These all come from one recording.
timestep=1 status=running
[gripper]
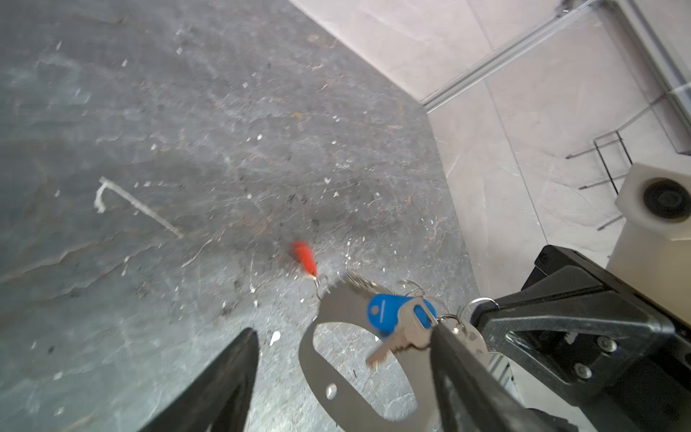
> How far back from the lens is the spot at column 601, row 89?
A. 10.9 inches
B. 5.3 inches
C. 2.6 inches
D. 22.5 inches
D. 22.5 inches
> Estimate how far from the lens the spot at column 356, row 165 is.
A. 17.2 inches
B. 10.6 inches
A. 17.2 inches
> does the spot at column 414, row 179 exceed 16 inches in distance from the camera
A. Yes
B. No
A. Yes
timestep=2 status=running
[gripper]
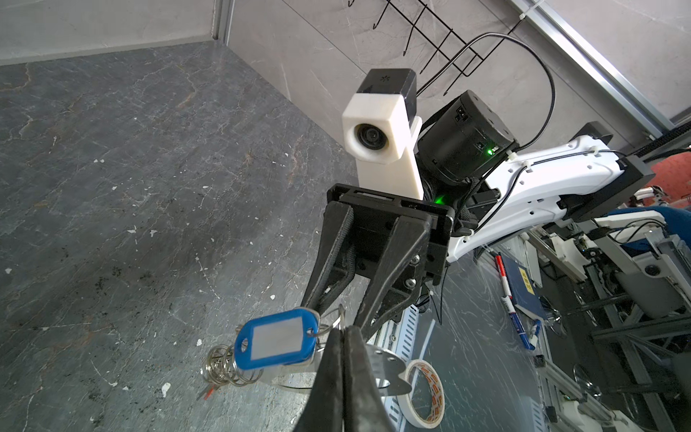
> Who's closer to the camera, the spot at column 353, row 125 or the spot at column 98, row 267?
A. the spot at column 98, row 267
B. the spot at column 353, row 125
B. the spot at column 353, row 125
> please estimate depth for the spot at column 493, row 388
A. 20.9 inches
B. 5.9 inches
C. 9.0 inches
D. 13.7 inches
A. 20.9 inches
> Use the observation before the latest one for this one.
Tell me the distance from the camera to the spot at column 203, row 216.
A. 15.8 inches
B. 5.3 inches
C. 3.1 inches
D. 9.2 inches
D. 9.2 inches
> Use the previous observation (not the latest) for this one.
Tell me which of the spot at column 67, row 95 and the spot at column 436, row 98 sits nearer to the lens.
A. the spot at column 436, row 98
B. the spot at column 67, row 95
B. the spot at column 67, row 95
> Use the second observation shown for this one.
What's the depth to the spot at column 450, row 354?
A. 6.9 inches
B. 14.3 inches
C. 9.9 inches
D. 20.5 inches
D. 20.5 inches
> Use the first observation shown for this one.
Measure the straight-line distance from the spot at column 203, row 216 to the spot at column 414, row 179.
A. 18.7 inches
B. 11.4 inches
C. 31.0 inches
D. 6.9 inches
A. 18.7 inches
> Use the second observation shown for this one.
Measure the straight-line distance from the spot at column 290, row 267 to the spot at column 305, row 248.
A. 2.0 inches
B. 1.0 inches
A. 2.0 inches
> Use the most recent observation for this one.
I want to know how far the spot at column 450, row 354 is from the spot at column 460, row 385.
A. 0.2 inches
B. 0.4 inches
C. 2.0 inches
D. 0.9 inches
C. 2.0 inches
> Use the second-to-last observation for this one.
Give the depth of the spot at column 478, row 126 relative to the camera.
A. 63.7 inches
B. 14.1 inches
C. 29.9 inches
C. 29.9 inches
